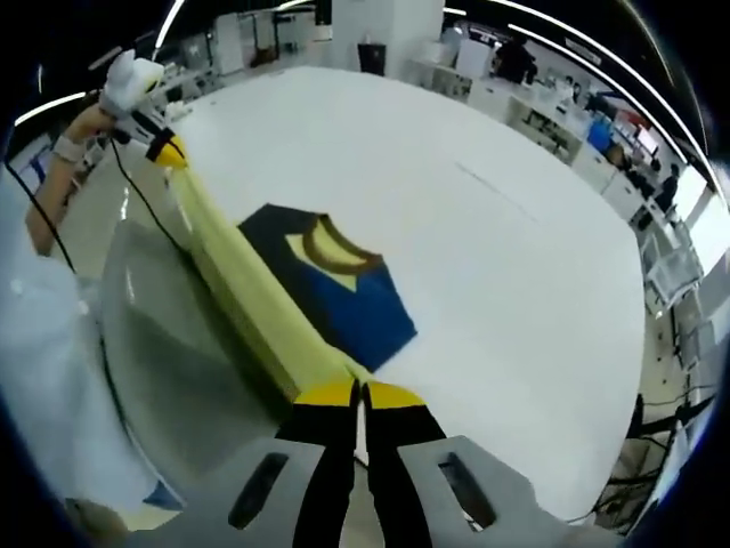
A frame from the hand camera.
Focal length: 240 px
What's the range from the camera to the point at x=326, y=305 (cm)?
31.4 centimeters
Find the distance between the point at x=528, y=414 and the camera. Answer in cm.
23.4 centimeters
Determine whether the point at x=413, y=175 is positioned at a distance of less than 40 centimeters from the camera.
no
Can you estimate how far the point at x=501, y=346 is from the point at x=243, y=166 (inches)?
25.2 inches
